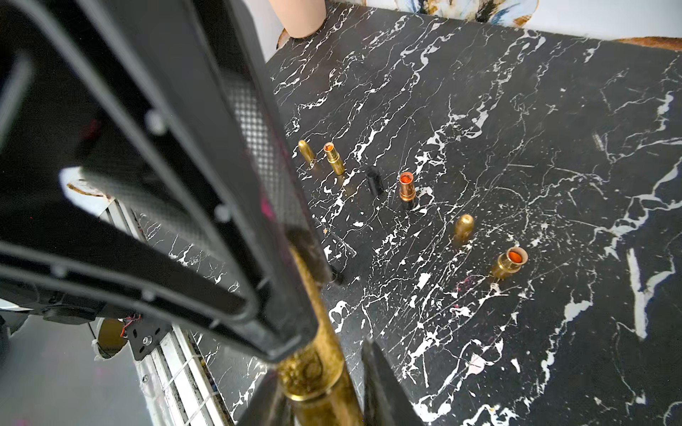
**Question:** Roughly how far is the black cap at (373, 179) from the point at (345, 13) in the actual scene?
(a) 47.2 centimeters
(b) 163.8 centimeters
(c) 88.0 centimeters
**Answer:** (a)

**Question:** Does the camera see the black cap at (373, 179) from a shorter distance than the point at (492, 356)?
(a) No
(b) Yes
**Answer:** (a)

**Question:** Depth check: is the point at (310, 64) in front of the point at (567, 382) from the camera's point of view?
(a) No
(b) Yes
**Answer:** (a)

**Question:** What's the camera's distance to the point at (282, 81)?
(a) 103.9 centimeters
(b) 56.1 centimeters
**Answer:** (b)

